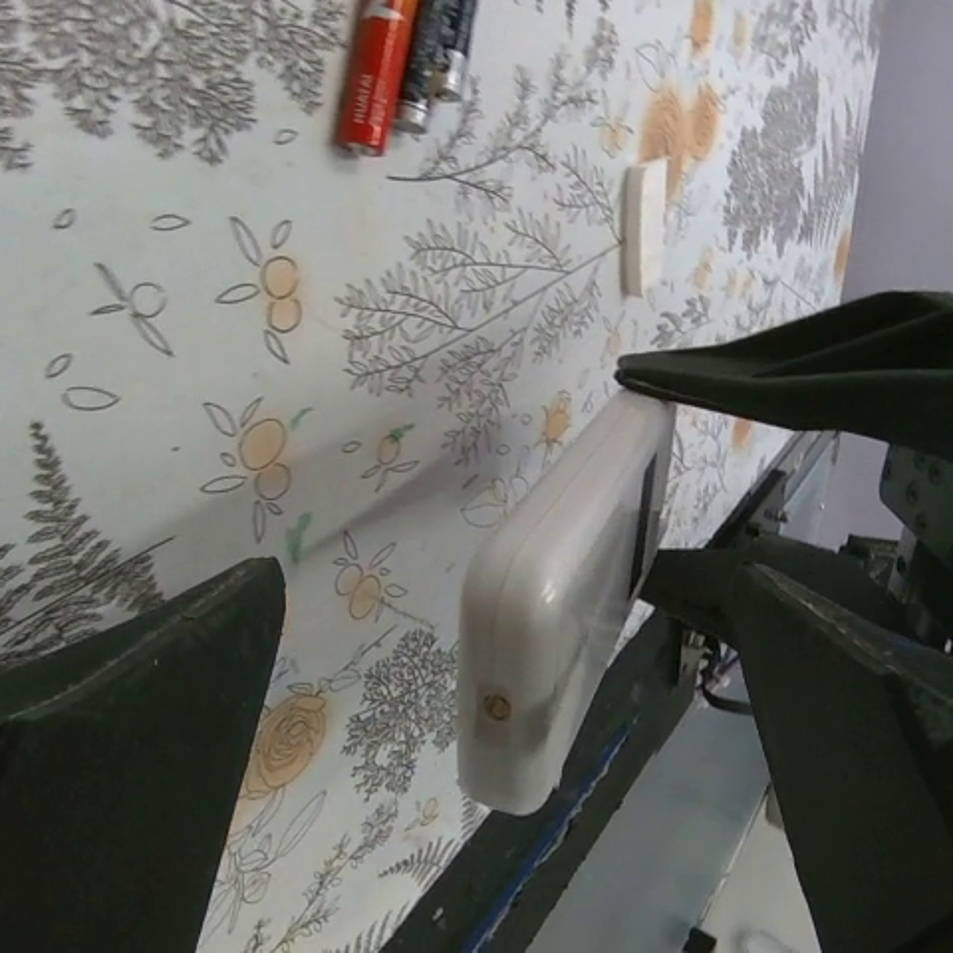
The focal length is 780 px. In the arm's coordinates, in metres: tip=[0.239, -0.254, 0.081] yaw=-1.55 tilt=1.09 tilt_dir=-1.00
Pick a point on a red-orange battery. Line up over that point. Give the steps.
Red-orange battery: pixel (378, 58)
Where the gripper would land: (272, 504)
Gap right in the picture ≈ 0.032 m
Gap up in the picture ≈ 0.094 m
Picture right, in the arm's axes = (cos(yaw), sin(yaw)) = (cos(-1.55), sin(-1.55)) = (0.021, -1.000)
Picture up, in the arm's axes = (-sin(yaw), cos(yaw)) = (1.000, 0.021)
Move = gap right * picture right + gap up * picture up = 0.032 * (0.021, -1.000) + 0.094 * (1.000, 0.021) = (0.095, -0.030) m
Target = tip + move = (0.239, -0.254) + (0.095, -0.030) = (0.334, -0.284) m
Distance to move = sqrt(0.095^2 + (-0.030)^2) = 0.100 m
Lined up before moving (within 0.02 m)? 0.100 >= 0.02, so no
